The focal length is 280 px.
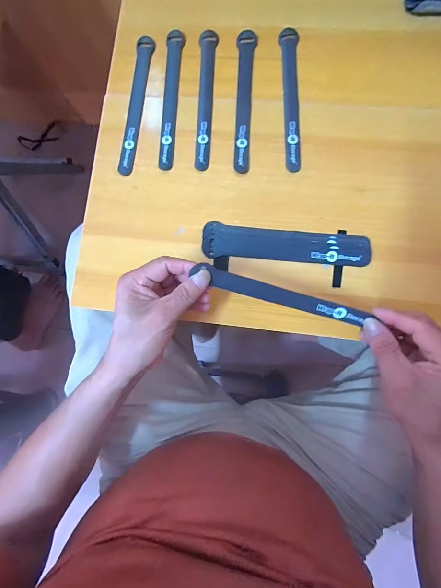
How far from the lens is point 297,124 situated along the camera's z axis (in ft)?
1.173

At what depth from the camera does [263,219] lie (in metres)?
0.351

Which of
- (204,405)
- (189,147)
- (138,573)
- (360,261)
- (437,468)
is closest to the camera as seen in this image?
(138,573)

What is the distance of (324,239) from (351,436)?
271mm

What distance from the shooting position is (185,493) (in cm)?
27.4

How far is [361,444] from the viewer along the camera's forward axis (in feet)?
1.210

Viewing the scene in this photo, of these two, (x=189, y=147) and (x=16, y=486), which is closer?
(x=16, y=486)

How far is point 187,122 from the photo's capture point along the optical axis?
0.371 metres

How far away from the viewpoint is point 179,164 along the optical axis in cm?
36.7

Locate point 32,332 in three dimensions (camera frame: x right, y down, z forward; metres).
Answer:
(-0.574, 0.117, 0.844)

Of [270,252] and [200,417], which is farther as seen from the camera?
[200,417]

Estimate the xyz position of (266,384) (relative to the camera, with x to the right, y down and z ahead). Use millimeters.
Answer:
(139, 274, 838)

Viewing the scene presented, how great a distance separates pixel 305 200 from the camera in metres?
0.347

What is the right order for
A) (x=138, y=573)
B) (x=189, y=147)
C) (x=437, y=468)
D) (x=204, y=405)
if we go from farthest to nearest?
(x=204, y=405)
(x=189, y=147)
(x=437, y=468)
(x=138, y=573)

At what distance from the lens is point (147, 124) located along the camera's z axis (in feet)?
1.234

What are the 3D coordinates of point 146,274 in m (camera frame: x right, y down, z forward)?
(-0.071, -0.019, 0.266)

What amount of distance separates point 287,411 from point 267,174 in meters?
0.346

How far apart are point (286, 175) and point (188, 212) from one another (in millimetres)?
134

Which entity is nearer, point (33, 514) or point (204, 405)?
point (33, 514)

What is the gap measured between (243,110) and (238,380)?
710 mm

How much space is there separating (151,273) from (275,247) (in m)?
0.161

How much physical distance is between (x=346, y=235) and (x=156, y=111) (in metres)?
0.302

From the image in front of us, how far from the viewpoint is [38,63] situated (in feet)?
2.721
